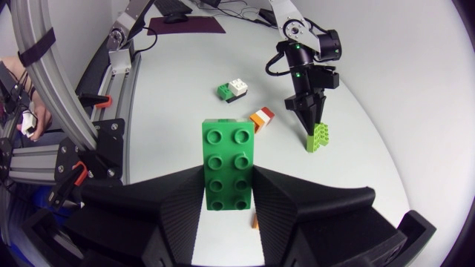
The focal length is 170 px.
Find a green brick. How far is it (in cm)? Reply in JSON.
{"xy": [228, 133], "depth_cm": 10.0}
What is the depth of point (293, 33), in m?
0.28
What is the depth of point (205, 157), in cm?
9.9
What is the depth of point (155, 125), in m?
0.33
